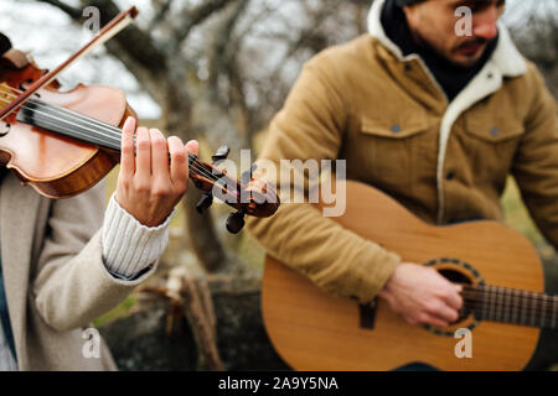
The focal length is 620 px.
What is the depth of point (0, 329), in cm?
80.5
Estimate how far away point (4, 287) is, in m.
0.792
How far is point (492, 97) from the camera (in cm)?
102.4
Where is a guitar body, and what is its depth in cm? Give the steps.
Location: (388, 333)
Edge pixels: (264, 318), (542, 276)
Apparent span = √((542 - 264)² + (318 - 276)²) = 281 px
Real span ≈ 43.3 cm
Distance from the camera = focal length × real span / apparent span = 620 × 43.3 / 281 = 95.5 cm
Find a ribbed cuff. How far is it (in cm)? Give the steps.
Location: (130, 241)
Edge pixels: (106, 212), (150, 264)
Apparent span = √((150 - 106)² + (264 - 212)²) = 68 px
Real span ≈ 7.8 cm
Distance from the camera = focal length × real span / apparent span = 620 × 7.8 / 68 = 71.1 cm
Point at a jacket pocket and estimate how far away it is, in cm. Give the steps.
Location: (396, 151)
Edge pixels: (361, 175), (434, 130)
Apparent span = √((434 - 361)² + (175 - 130)²) = 86 px
Real span ≈ 14.0 cm
Distance from the camera = focal length × real span / apparent span = 620 × 14.0 / 86 = 100.9 cm
